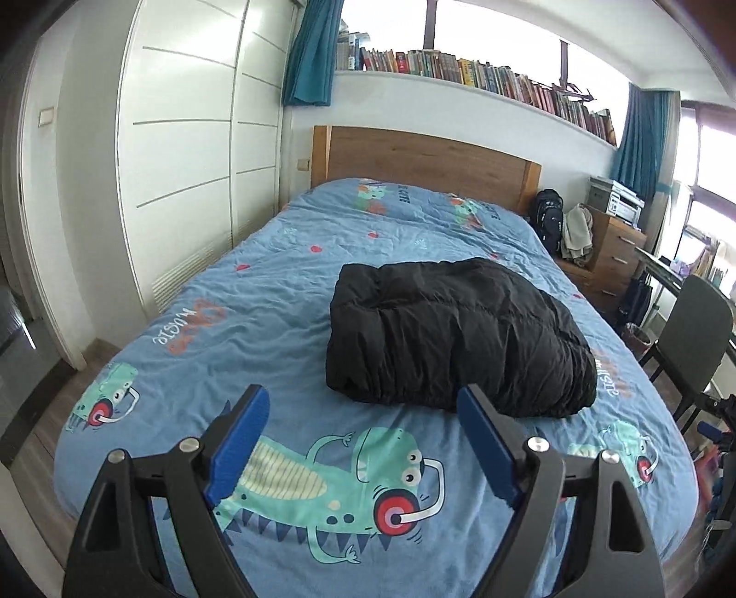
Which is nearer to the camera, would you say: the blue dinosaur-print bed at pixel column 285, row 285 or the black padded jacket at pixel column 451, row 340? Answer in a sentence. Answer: The black padded jacket is closer.
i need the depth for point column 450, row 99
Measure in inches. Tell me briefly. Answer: Somewhere near 55.8 inches.
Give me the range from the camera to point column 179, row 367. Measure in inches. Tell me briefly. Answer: Around 18.3 inches.
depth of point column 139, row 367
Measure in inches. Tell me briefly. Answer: 17.3 inches, roughly.
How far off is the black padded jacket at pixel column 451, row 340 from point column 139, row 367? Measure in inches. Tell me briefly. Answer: 23.6 inches
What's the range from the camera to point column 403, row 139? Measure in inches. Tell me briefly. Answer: Looks like 62.1 inches.
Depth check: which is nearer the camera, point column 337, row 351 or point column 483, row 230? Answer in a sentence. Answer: Point column 337, row 351 sits closer.
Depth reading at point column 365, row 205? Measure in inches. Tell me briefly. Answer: Around 56.4 inches.
